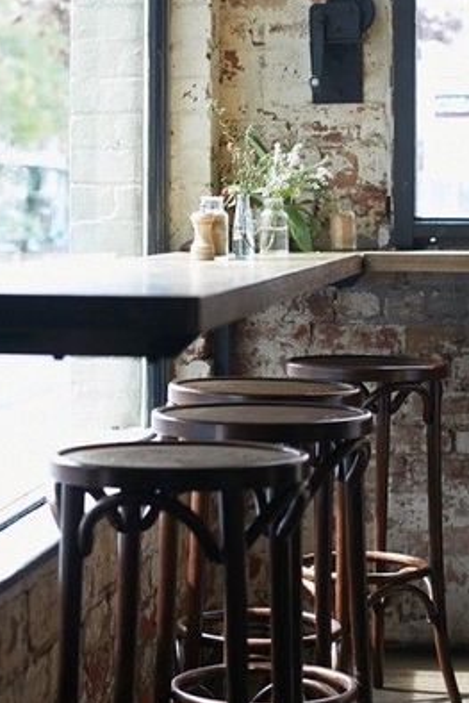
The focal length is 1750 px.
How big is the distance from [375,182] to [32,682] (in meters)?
2.82

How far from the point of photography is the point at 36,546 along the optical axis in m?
3.38

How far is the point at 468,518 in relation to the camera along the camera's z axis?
5608mm

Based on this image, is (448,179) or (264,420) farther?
(448,179)

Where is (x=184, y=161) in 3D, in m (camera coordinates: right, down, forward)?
(-0.16, -0.59, 5.43)

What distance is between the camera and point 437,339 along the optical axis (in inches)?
222

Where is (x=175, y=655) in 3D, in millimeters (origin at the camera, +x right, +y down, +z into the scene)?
(-132, 682, 3948)

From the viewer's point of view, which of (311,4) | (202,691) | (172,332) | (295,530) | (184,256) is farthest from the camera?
(311,4)

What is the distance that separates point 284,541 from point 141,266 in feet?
3.14

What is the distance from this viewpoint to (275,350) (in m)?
5.68

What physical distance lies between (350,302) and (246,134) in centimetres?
63

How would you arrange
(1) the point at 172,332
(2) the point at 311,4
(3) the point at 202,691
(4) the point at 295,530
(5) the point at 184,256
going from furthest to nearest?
(2) the point at 311,4 → (5) the point at 184,256 → (3) the point at 202,691 → (4) the point at 295,530 → (1) the point at 172,332

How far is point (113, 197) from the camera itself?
498 cm

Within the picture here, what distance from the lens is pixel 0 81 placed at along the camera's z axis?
356 centimetres

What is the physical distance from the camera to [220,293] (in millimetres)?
2614

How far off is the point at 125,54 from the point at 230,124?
26.2 inches

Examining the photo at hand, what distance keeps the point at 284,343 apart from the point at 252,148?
64 centimetres

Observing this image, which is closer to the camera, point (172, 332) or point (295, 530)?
point (172, 332)

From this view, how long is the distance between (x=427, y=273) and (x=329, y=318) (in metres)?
0.35

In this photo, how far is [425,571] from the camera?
4737mm

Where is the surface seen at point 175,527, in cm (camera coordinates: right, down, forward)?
(-12, 35, 348)

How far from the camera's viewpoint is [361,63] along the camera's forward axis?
5635 millimetres
